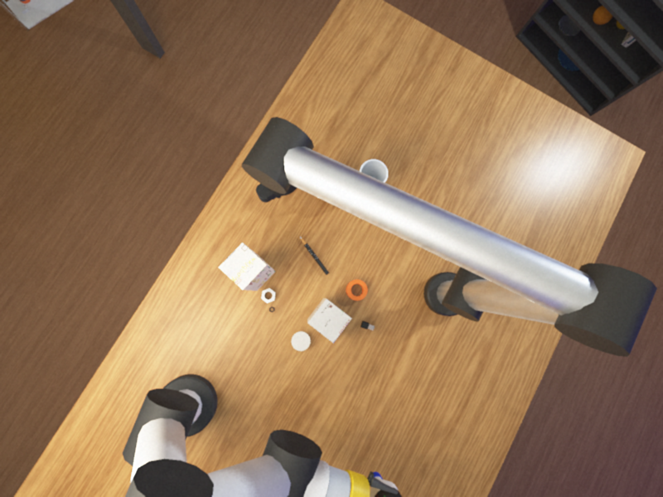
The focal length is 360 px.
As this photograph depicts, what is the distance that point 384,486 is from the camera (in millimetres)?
692

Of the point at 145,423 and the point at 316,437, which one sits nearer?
the point at 145,423

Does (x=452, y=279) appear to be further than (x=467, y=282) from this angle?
Yes

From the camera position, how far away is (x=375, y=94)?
0.995 meters

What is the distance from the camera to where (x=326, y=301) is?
783mm

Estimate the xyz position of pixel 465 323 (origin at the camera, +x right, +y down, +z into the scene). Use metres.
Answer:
(0.348, 0.195, 0.930)

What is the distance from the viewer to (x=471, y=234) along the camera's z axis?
1.612 feet

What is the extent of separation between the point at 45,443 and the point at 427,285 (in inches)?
69.45

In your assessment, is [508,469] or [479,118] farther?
[508,469]

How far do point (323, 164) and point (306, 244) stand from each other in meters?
0.393

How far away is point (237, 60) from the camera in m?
1.820

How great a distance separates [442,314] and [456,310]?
0.374 ft

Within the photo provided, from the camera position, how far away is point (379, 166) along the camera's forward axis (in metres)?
0.887

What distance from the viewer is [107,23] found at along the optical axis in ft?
5.903

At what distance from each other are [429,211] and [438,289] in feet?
1.416

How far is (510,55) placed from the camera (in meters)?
1.929

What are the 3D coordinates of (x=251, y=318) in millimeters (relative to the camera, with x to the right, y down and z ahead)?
(-200, 175, 895)
